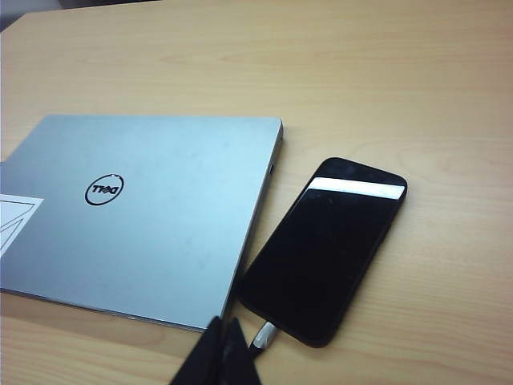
I'm about to grab the phone. How wide is it (inches)? Tell me briefly.
=> The phone has a width of 3.1 inches.
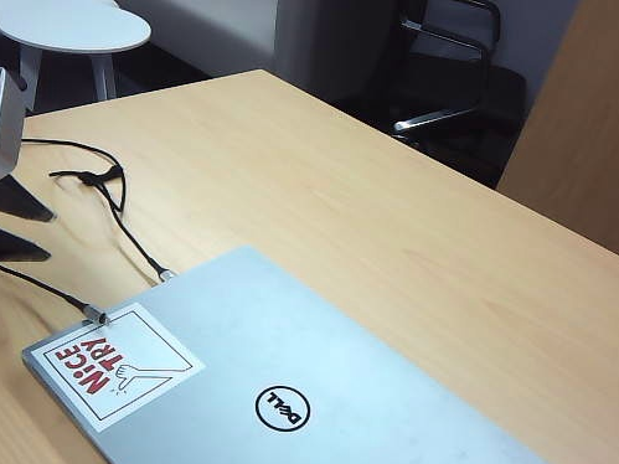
I'm about to grab the red-and-white sticker. How wide is it (inches)? Tell me briefly.
=> The red-and-white sticker has a width of 3.6 inches.
